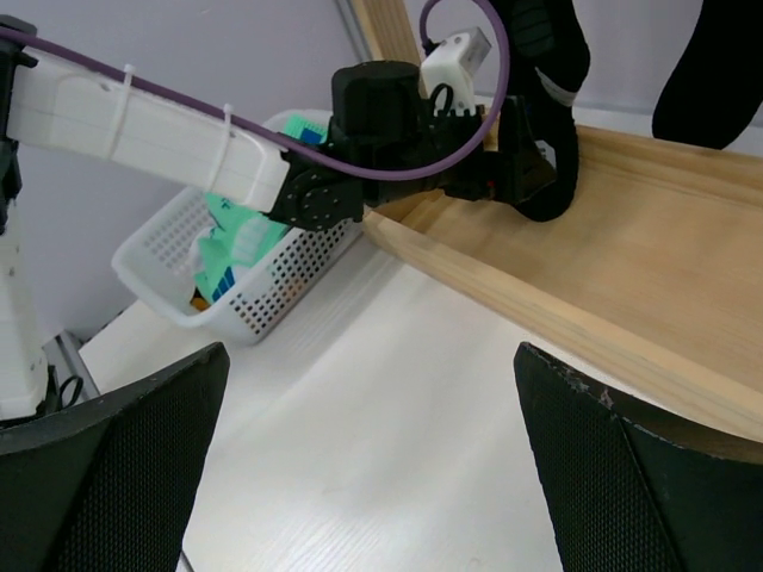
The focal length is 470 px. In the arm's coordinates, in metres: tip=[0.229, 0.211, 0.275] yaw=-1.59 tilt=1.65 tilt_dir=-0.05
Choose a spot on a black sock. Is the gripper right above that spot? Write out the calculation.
Black sock: pixel (711, 98)
Spot straight below the gripper: (501, 568)
Error right in the picture ~ 0.262 m
Error up in the picture ~ 0.316 m
Picture right, in the arm's axes = (cos(yaw), sin(yaw)) = (cos(-1.59), sin(-1.59)) = (-0.019, -1.000)
Picture up, in the arm's axes = (-sin(yaw), cos(yaw)) = (1.000, -0.019)
Move = error right * picture right + error up * picture up = 0.262 * (-0.019, -1.000) + 0.316 * (1.000, -0.019) = (0.311, -0.268) m
Target = tip + move = (0.229, 0.211) + (0.311, -0.268) = (0.540, -0.057) m
Length of the move = sqrt(0.311**2 + (-0.268)**2) = 0.411 m
Lined up (within 0.02 m)? 0.411 >= 0.02, so no
